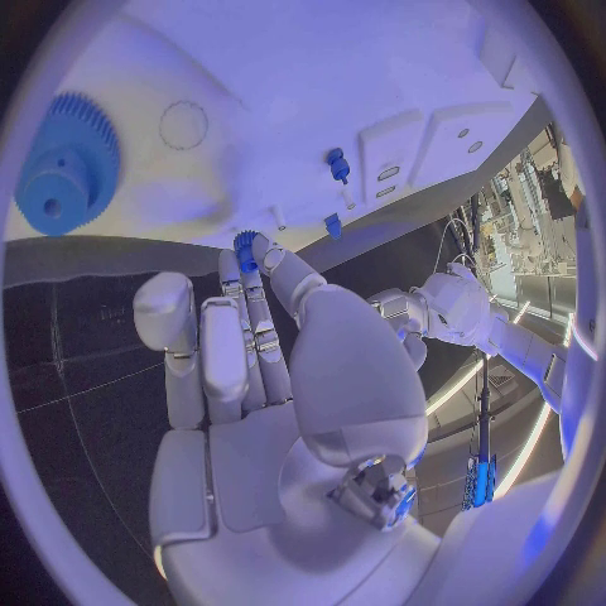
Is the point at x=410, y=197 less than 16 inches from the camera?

Yes

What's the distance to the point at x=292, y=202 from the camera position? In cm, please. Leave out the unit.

16.0

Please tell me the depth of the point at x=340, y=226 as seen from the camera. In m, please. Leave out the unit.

0.220

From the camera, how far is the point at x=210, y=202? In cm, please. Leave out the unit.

11.1

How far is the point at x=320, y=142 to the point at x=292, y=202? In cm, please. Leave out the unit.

6.7

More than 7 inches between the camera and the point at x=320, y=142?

No

